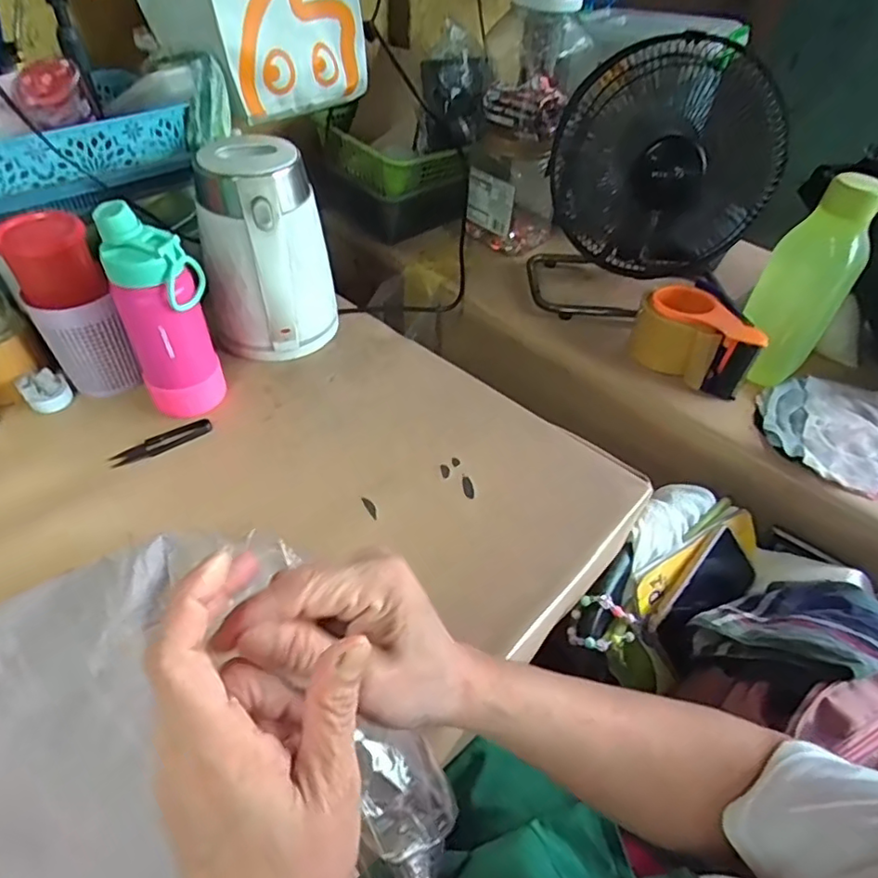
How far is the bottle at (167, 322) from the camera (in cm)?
57.0
